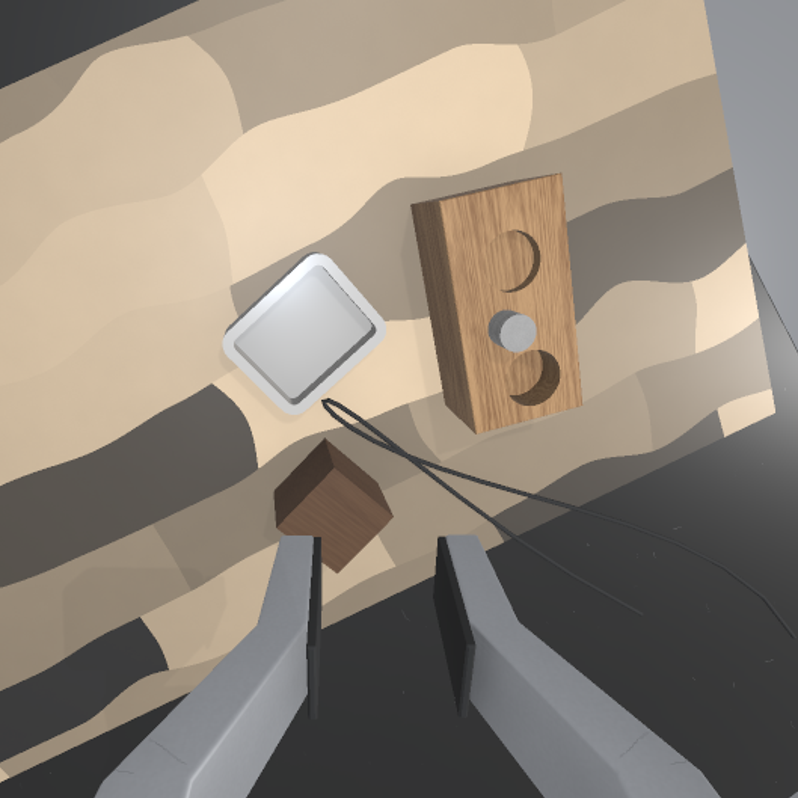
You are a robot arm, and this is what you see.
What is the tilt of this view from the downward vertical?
21 degrees
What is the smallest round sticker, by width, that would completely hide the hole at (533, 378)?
0.033 m
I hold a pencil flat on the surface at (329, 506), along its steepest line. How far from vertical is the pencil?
90 degrees
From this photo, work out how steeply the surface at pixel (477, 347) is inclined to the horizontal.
0 degrees
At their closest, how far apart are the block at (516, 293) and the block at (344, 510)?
0.069 m
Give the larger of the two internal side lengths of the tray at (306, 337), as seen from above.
0.068 m
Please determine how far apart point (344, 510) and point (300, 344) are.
0.103 m
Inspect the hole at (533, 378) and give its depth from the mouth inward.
0.022 m
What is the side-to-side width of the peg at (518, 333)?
0.020 m
